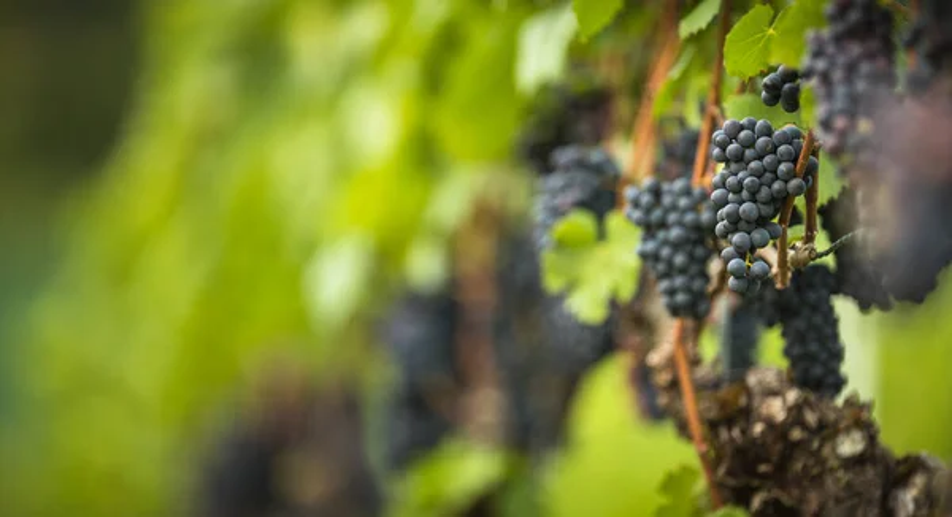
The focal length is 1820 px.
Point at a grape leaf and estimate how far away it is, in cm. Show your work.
Pixel: (592, 267)
Endpoints: (565, 306), (624, 216)
Size in pixels = sqrt((624 - 565)^2 + (306 - 216)^2) = 108 px
Actual size ≈ 8.4 cm
Distance from the camera = focal length * actual size / size in pixels = 1820 * 8.4 / 108 = 141.6 cm
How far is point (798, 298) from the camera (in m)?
1.28
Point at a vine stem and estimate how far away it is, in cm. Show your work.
Pixel: (692, 408)
Endpoints: (675, 321), (714, 508)
Size in pixels = sqrt((714 - 675)^2 + (508 - 321)^2) = 191 px
Actual size ≈ 14.2 cm
Distance from the camera = focal length * actual size / size in pixels = 1820 * 14.2 / 191 = 135.3 cm
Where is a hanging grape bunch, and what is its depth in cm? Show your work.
Pixel: (754, 192)
Endpoints: (738, 292), (765, 121)
Size in pixels = sqrt((765 - 738)^2 + (292 - 121)^2) = 173 px
Actual size ≈ 11.1 cm
Distance from the camera = focal length * actual size / size in pixels = 1820 * 11.1 / 173 = 116.8 cm
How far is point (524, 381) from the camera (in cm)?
207.5
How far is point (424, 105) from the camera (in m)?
2.04
